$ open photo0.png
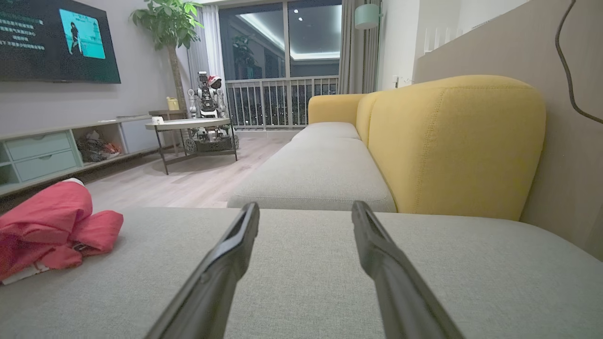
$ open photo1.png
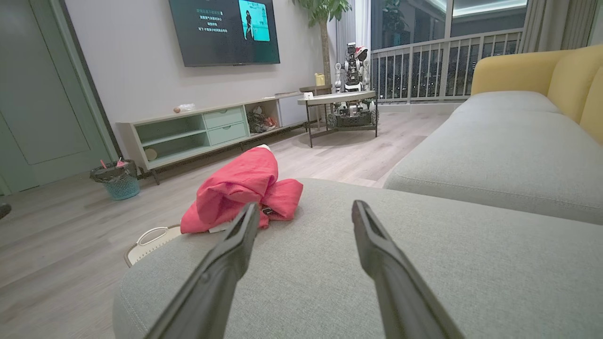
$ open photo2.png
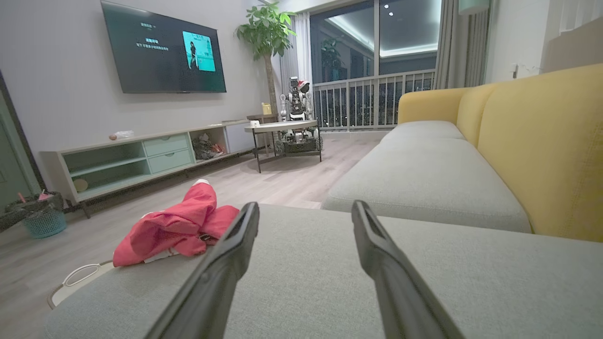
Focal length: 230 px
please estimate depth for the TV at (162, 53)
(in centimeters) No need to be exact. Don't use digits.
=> two hundred seven centimetres
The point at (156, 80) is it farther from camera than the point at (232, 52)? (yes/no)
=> no
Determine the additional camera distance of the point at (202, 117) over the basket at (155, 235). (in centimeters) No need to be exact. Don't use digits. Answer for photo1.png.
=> one hundred five centimetres
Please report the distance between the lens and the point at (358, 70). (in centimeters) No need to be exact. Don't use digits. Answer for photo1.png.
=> two hundred sixty-four centimetres
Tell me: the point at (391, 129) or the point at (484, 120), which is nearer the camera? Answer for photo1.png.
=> the point at (484, 120)
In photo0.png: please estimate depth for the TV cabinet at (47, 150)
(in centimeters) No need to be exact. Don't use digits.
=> one hundred fifty-nine centimetres
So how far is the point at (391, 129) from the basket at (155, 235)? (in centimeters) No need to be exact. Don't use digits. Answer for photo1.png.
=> two hundred thirty-one centimetres
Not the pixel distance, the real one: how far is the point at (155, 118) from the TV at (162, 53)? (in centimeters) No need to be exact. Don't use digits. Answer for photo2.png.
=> fifty-nine centimetres
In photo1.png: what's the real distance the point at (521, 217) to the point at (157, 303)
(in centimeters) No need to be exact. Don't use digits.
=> fifty-four centimetres
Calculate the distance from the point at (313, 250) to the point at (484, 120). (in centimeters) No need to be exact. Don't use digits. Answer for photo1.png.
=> one hundred eight centimetres
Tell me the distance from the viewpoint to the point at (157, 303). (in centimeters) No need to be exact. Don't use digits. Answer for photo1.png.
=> thirty-one centimetres
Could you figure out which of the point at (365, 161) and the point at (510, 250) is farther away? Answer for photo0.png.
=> the point at (365, 161)
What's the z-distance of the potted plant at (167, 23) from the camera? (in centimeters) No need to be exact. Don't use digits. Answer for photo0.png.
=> two hundred sixty-six centimetres
